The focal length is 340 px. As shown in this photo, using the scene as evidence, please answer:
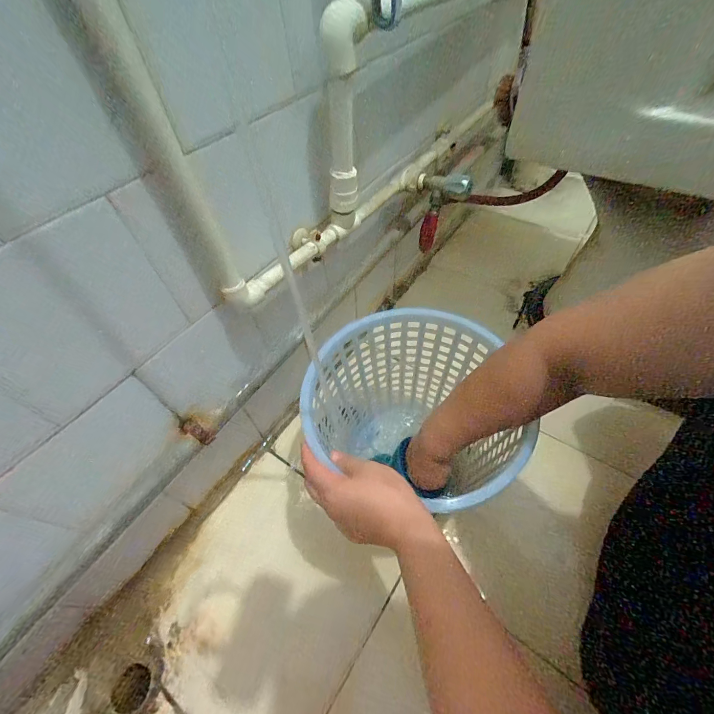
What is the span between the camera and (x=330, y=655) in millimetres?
461

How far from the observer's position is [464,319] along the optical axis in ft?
1.50

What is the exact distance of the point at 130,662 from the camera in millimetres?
448

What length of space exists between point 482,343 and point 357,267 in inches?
9.33

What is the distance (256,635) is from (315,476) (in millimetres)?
305

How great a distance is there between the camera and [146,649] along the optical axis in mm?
457

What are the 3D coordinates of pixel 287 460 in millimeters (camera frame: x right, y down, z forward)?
(-122, 183, 605)

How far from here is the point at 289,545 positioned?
1.745ft

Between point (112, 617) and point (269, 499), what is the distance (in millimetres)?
251

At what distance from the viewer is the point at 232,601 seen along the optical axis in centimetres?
48.9

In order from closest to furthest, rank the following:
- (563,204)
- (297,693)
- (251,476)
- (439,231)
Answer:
(297,693), (251,476), (439,231), (563,204)

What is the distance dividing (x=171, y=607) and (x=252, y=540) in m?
0.13

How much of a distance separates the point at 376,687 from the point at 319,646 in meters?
0.09

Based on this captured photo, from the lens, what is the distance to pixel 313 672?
0.45m

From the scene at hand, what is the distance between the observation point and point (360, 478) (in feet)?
1.08

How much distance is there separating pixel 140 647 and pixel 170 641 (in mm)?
38

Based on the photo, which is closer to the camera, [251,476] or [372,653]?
[372,653]

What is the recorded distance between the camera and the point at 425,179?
543 mm

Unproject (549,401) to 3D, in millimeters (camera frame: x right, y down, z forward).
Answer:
(188, 44, 336)

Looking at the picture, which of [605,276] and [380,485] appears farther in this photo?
[605,276]

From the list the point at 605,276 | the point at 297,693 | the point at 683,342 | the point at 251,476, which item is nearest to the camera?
the point at 683,342

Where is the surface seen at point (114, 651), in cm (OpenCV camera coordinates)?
(-32.3, 39.2, 45.6)
